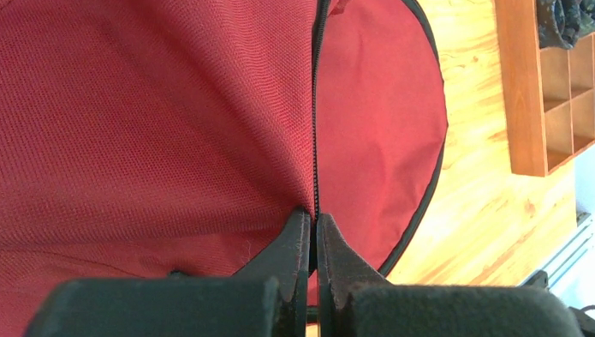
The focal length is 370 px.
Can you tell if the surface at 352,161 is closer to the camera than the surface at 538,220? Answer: Yep.
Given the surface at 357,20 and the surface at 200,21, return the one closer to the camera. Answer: The surface at 200,21.
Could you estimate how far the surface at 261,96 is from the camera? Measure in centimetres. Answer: 13.6cm.
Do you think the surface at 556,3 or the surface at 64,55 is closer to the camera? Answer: The surface at 64,55.
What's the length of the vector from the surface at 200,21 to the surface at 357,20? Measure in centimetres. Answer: 16.9cm.
